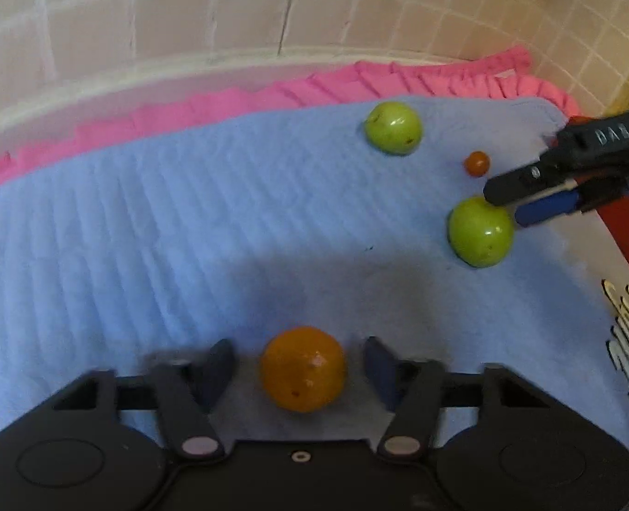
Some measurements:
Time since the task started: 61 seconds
Q1. Give me the depth of pixel (543, 244). Give it in meters.
A1. The depth of pixel (543, 244) is 0.279 m.

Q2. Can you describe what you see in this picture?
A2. Green and orange round fruit-like items lie on a blue cloth with pink ruffled fabric behind it, with black gripper fingers in front and another dark gripper-like tool at the right.

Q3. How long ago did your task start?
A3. Your task started 61 seconds ago.

Q4. Of pixel (548, 346) and pixel (565, 289), which has the smaller depth?
A4. Between pixel (548, 346) and pixel (565, 289), the lens is nearest to pixel (548, 346).

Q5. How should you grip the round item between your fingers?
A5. Gently, without squeezing too hard.

Q6. Determine whether pixel (296, 160) or pixel (426, 108) is closer to the camera.
A6. Looking at pixel (296, 160) and pixel (426, 108), the camera sits closer to pixel (296, 160).

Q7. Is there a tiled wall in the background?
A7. Yes, a tiled wall is visible at the back.

Q8. How big is the depth gap between the pink cloth at pixel (216, 103) and the blue mat at pixel (123, 235) (meters)?
A8. Subtracting the depth of the blue mat at pixel (123, 235) from that of the pink cloth at pixel (216, 103) gives 0.089 m.

